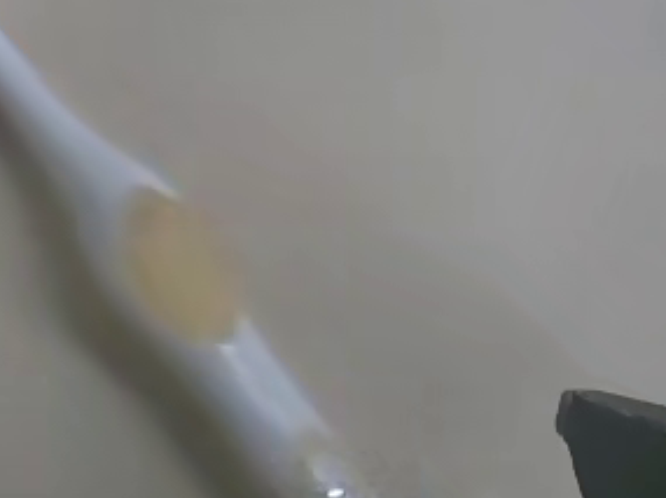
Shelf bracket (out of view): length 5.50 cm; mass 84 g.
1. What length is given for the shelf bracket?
The shelf bracket's length is given as 5.50 cm.
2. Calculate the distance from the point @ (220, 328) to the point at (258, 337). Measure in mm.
5
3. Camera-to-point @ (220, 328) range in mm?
112
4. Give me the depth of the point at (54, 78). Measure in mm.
122
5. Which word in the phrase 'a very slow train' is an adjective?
The word 'slow'.
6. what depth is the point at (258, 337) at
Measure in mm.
114
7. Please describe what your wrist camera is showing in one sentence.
A blurry, pale bluish-white, elongated object with a tan oval patch lies diagonally across a plain greyish surface, with a dark gripper tip at the lower right.
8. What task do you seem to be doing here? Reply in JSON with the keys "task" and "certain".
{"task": "possibly reaching for or handling a long pale object on a plain surface", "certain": false}
